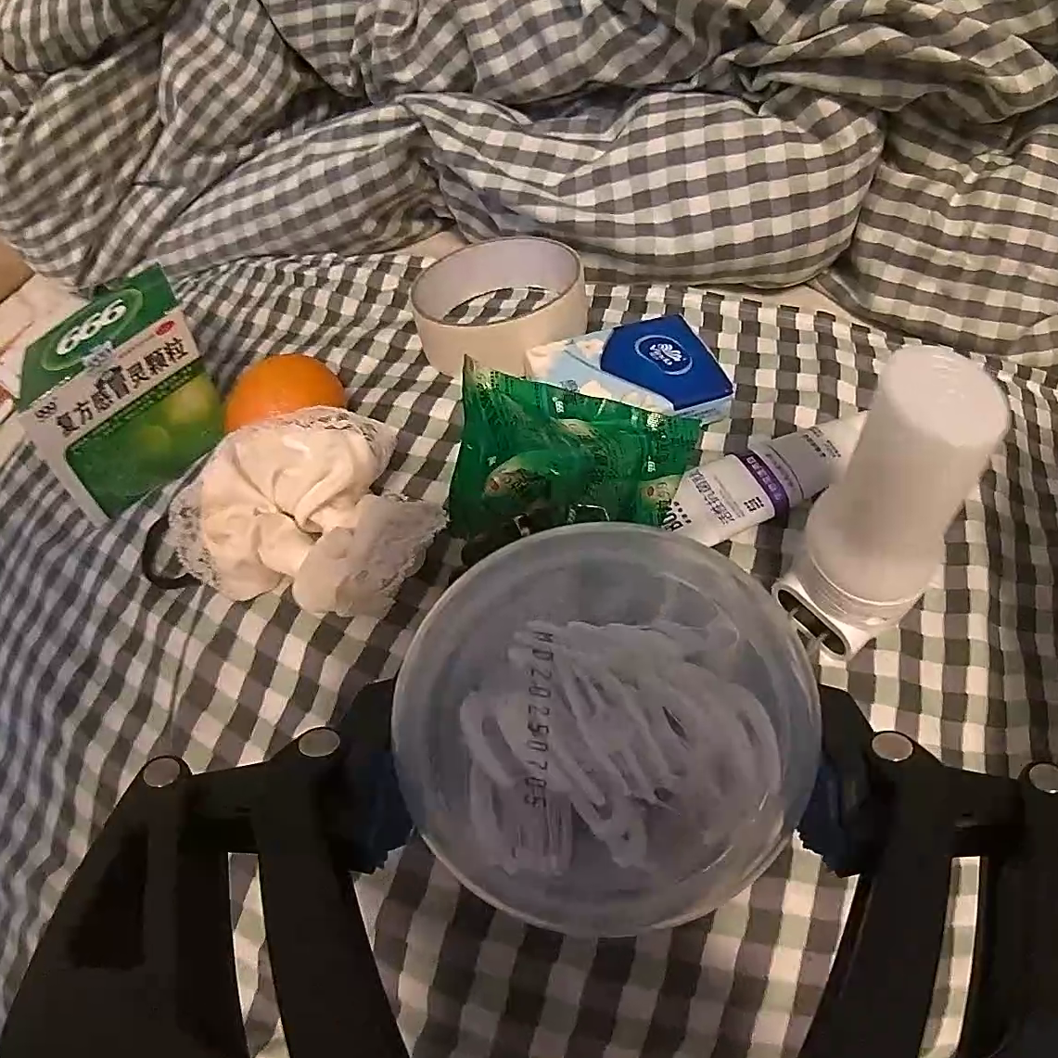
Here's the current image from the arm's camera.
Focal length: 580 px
how far is the green packet near (547, 457) from the box near (655, 364) in real life
[cm] A rough figure will do. Format: JSON
Answer: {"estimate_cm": 7}
how long the box near (655, 364) in real life
[cm] A rough figure will do. Format: JSON
Answer: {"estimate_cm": 7}
which one is more distant the box near (655, 364) or the green packet near (547, 457)
Format: JSON
Answer: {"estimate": "box"}
